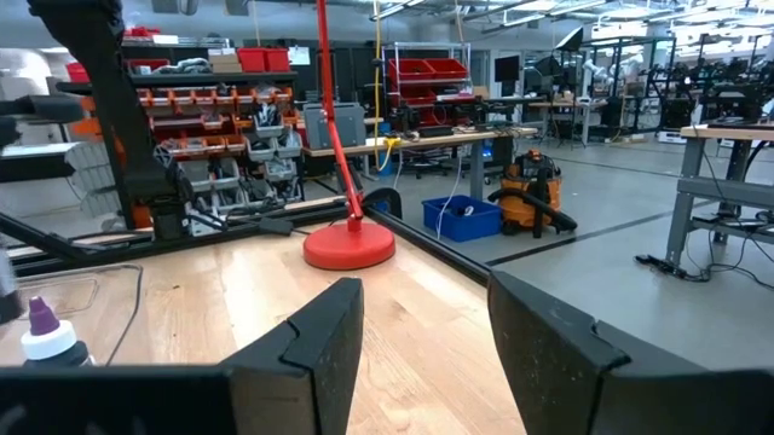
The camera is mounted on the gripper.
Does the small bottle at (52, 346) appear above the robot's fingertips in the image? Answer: No.
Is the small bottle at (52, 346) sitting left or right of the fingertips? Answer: Left.
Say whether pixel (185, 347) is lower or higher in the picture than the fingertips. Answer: Lower.
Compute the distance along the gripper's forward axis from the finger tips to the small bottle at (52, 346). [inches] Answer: 4.6 in.
